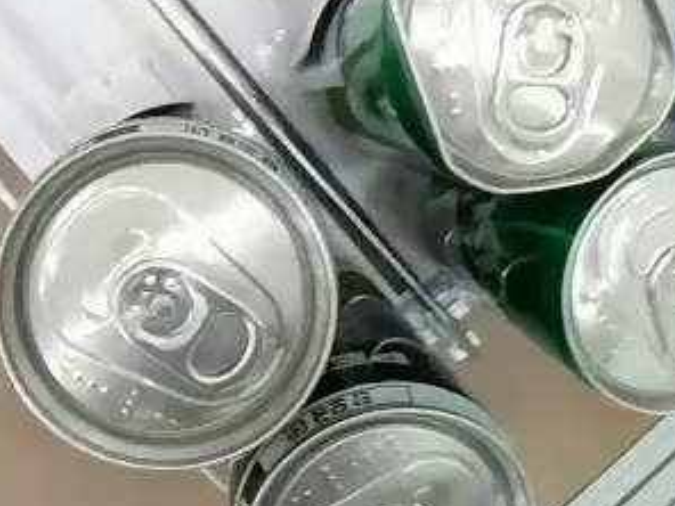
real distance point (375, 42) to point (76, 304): 2.5 in
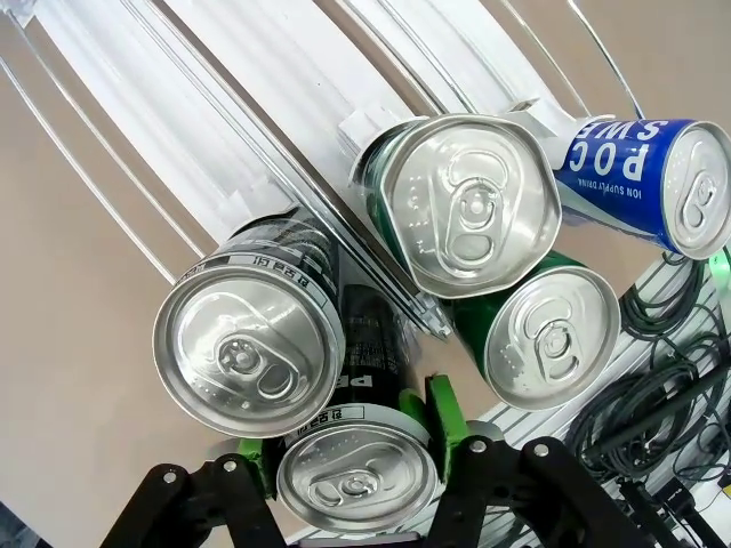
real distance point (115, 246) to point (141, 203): 1.4 in
